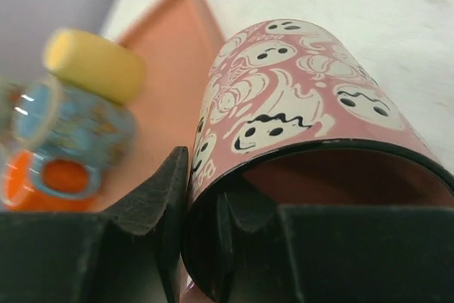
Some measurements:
(1) If a plate must go to the left of both the blue mug at (62,121) and the pink mug at (298,123) in the image, which one must it go beside, the pink mug at (298,123) or the blue mug at (62,121)?
Solution: the blue mug
(2) Assuming identical actual sizes, which would cover more pixels: the pink mug at (298,123) or the blue mug at (62,121)?
Solution: the pink mug
(3) If the wrist camera rolled 180 degrees about its lens axis, on which side of the blue mug at (62,121) would the pink mug at (298,123) appear, right or left?
Solution: left
(4) If a depth image from this camera shows near things brighter, would the blue mug at (62,121) appear brighter than the pink mug at (298,123)?
Solution: no
